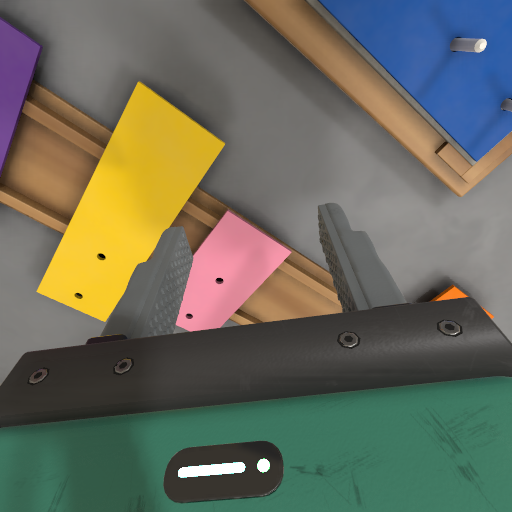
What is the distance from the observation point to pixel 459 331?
6.8cm

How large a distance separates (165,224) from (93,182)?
0.163ft

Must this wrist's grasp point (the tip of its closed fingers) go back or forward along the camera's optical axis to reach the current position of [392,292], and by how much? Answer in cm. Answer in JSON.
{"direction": "back", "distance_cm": 6.6}

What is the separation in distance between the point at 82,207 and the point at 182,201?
0.065m

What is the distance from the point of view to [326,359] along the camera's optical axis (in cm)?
6.8

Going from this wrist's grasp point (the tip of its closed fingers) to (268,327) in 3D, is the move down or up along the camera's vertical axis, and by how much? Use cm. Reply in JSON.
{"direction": "down", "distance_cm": 2.8}

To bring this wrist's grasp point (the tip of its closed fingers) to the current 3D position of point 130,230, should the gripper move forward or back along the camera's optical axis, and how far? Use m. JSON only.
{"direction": "forward", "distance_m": 0.060}

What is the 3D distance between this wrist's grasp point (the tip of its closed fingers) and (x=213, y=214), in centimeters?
6.9

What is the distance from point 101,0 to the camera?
16.7 cm

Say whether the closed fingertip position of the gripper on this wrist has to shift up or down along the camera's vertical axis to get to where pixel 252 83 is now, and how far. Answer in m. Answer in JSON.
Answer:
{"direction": "up", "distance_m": 0.087}

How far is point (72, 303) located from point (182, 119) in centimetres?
17.1

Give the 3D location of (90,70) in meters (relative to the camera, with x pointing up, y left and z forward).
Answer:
(0.103, 0.092, 0.185)

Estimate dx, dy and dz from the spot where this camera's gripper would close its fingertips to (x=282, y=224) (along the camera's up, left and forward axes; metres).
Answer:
(0.011, -0.021, 0.076)

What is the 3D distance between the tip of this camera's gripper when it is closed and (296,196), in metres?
0.076

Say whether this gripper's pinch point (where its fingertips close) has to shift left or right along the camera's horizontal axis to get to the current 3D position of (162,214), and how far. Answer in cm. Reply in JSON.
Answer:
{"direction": "left", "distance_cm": 6.0}

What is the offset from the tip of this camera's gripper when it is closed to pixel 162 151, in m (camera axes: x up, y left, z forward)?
(0.050, 0.053, 0.031)

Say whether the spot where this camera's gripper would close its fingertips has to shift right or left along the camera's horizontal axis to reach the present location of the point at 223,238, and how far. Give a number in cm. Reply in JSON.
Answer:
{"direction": "left", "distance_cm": 2.1}

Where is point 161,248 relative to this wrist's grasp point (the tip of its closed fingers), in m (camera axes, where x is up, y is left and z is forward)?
(-0.008, 0.040, -0.019)

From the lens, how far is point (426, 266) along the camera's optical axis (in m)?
0.262

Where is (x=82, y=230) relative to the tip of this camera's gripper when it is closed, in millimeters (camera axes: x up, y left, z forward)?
(6, 116, 60)
